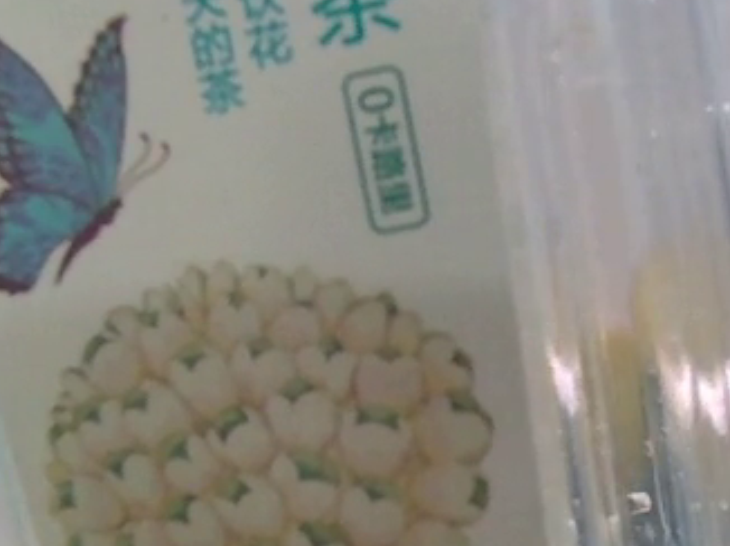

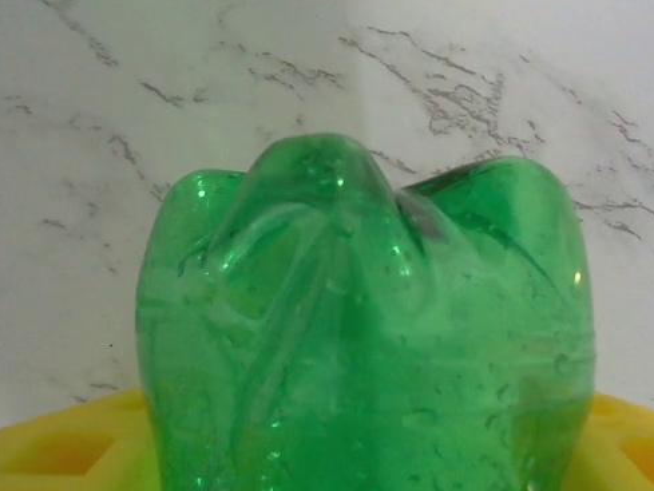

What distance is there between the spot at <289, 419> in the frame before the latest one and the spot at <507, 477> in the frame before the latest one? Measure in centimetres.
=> 1.6 centimeters
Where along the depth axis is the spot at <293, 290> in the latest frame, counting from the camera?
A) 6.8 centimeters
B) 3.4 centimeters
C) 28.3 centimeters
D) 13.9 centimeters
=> A
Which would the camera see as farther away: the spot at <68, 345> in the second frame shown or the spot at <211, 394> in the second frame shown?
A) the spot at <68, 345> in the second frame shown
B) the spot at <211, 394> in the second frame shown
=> A
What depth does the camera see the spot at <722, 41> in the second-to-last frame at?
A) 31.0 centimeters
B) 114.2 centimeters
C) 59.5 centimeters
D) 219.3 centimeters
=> C
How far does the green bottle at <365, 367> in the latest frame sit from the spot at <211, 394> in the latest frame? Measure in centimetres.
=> 2.0 centimeters
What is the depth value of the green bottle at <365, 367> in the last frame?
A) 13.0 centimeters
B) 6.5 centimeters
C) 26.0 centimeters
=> B
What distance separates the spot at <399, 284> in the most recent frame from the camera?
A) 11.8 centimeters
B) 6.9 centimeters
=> B
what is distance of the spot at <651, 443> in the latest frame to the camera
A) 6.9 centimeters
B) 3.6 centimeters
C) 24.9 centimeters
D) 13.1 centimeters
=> A
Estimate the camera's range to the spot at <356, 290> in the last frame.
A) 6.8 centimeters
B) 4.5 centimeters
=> A
